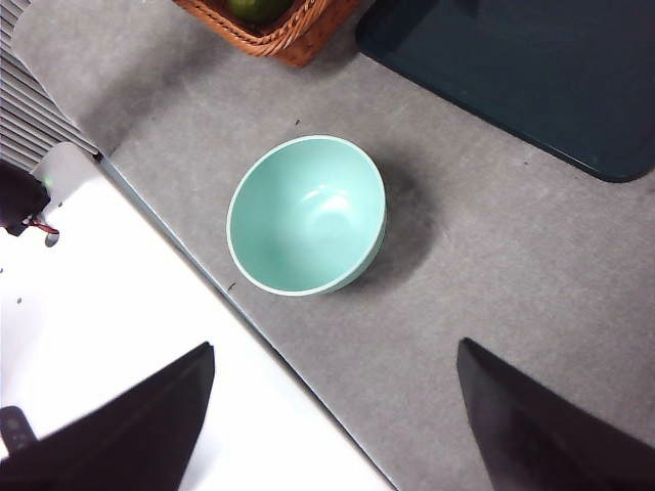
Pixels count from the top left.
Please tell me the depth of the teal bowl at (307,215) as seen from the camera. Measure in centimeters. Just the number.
37.8

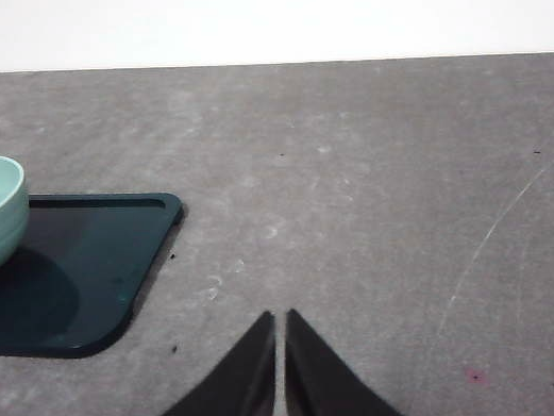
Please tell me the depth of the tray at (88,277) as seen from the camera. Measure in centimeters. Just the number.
31.8

